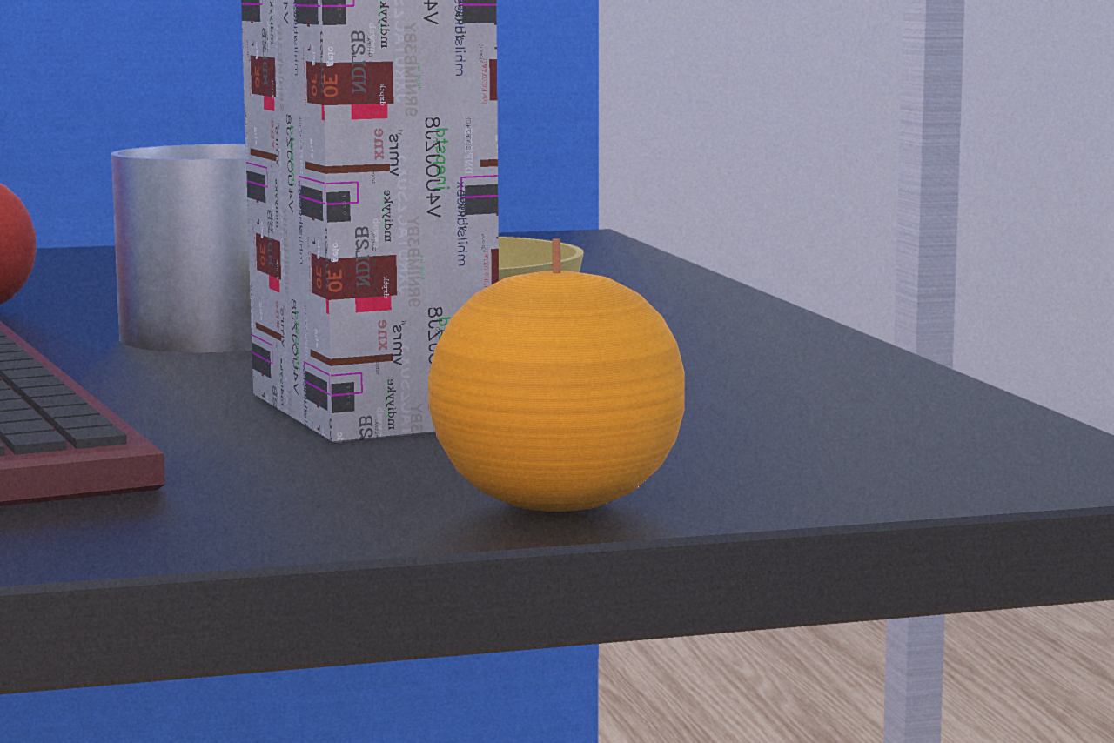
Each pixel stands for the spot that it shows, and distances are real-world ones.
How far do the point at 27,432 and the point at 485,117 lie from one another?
191 mm

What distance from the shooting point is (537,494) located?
606mm

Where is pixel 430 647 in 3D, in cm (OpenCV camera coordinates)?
(-3.6, 7.8, 58.3)

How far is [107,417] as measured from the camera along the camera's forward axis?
699 mm

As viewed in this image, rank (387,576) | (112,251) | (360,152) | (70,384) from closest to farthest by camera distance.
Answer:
1. (387,576)
2. (360,152)
3. (70,384)
4. (112,251)

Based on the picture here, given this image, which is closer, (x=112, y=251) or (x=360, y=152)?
(x=360, y=152)

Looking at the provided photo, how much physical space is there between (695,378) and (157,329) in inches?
9.44

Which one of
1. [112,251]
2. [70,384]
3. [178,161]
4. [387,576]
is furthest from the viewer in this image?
[112,251]

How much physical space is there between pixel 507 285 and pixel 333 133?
0.121m

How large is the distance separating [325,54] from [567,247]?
0.235 meters

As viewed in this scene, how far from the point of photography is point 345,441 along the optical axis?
724 millimetres

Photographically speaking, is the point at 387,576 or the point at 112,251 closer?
the point at 387,576

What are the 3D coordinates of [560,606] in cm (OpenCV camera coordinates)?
(0.1, 6.7, 59.1)

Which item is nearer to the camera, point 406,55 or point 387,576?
point 387,576

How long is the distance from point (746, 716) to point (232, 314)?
5.994 ft

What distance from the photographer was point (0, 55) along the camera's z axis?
1.299 meters

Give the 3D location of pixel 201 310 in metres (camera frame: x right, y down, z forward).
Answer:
(-0.154, -0.027, 0.897)

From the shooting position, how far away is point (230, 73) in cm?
133.7

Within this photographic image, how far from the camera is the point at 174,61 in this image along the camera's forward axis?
4.353 feet

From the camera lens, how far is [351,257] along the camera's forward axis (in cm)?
71.3

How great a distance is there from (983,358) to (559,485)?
3705 millimetres

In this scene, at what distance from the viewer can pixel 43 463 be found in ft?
2.095

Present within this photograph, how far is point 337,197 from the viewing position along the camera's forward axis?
0.707 m
